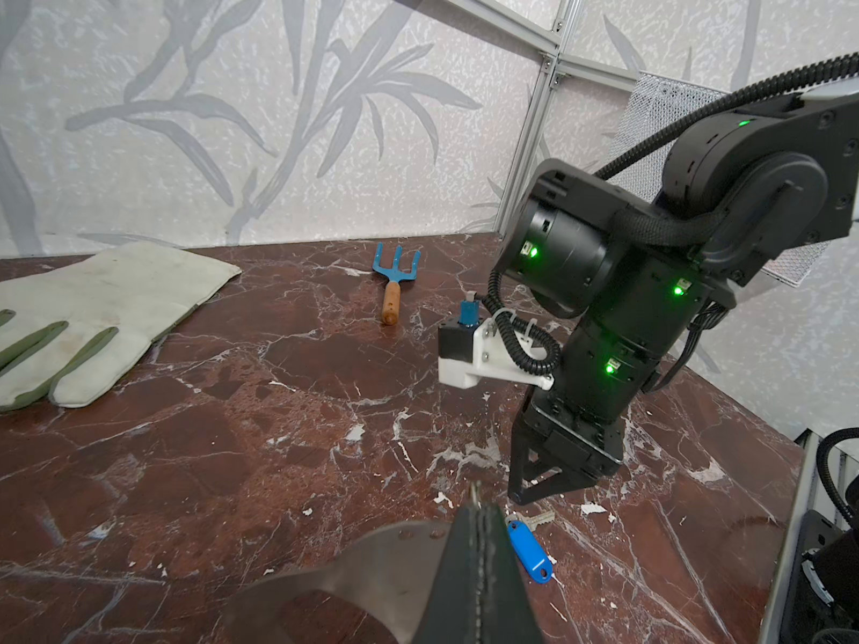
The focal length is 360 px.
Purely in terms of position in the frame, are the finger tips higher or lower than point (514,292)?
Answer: lower
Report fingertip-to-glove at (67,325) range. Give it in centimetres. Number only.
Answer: 44.2
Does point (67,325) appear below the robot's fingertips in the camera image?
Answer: no
